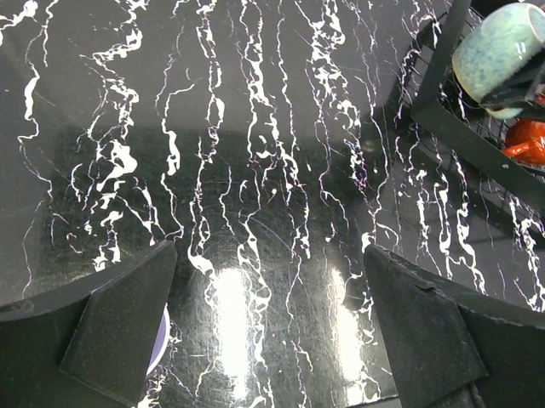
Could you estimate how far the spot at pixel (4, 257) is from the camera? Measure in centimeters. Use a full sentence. Measured from the camera, the spot at pixel (4, 257) is 30.4 centimeters away.
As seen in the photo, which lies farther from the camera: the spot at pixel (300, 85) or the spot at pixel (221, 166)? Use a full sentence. Looking at the spot at pixel (300, 85) and the spot at pixel (221, 166), the one further back is the spot at pixel (300, 85).
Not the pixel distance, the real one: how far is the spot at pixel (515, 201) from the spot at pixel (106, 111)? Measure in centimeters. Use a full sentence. A string stretched from the spot at pixel (515, 201) to the spot at pixel (106, 111) would measure 61.8 centimeters.
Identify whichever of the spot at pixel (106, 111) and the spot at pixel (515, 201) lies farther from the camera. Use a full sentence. Checking the spot at pixel (106, 111) against the spot at pixel (515, 201), the farther from the camera turns out to be the spot at pixel (515, 201).
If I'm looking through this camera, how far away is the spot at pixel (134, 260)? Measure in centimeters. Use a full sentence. The spot at pixel (134, 260) sits 11.5 centimeters from the camera.
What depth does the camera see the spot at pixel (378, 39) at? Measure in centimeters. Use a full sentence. The scene depth at the spot at pixel (378, 39) is 51.7 centimeters.
